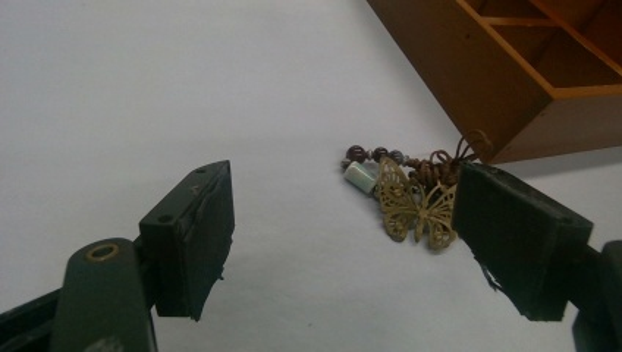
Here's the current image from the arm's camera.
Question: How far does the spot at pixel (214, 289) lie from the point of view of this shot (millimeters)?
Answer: 117

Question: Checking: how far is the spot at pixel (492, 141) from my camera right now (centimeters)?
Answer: 17.3

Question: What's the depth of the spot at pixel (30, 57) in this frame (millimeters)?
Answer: 170

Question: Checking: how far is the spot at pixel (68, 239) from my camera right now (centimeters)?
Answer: 11.8

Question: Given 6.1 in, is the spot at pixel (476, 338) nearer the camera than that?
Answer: Yes.

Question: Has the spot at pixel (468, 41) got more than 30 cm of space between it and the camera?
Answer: No.

